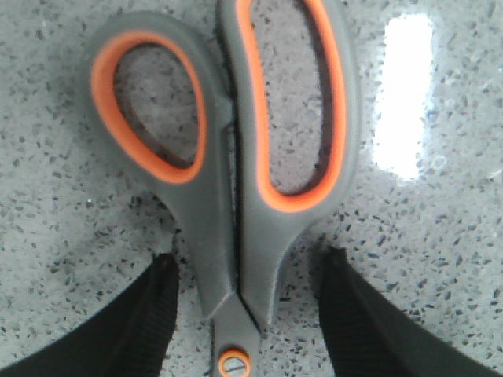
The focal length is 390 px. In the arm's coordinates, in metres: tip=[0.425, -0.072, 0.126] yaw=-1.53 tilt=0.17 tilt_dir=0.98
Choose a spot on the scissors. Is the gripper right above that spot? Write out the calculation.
Scissors: pixel (238, 292)
Where the gripper would land: (251, 279)
Error right in the image ≈ -0.004 m
Error up in the image ≈ -0.006 m
Image right, in the arm's axes = (cos(yaw), sin(yaw)) = (cos(-1.53), sin(-1.53)) = (0.041, -0.999)
Image up, in the arm's axes = (-sin(yaw), cos(yaw)) = (0.999, 0.041)
Move = error right × image right + error up × image up = -0.004 × (0.041, -0.999) + (-0.006) × (0.999, 0.041) = (-0.006, 0.004) m
New position = tip + move = (0.425, -0.072) + (-0.006, 0.004) = (0.419, -0.068) m
Distance to move = √((-0.006)² + 0.004²) = 0.007 m
Lined up (within 0.02 m)? 0.007 < 0.02, so yes
